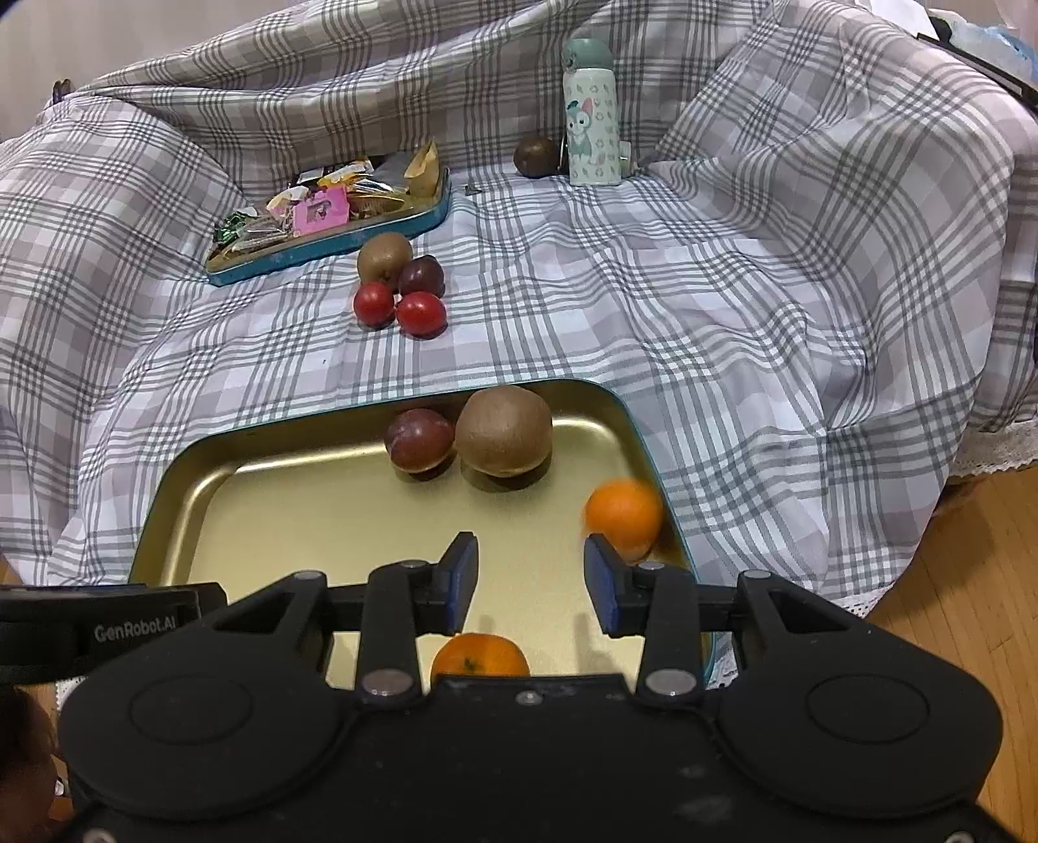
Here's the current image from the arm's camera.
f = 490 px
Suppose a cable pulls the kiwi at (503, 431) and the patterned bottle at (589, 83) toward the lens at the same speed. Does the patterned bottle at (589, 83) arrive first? no
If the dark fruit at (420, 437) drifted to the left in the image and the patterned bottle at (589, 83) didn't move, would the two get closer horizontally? no
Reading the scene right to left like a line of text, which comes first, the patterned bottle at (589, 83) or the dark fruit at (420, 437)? the patterned bottle
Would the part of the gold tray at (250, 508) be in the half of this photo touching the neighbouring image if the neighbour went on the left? yes
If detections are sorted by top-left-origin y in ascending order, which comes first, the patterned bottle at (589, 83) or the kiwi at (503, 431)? the patterned bottle
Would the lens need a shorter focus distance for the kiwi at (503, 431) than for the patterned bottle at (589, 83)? yes
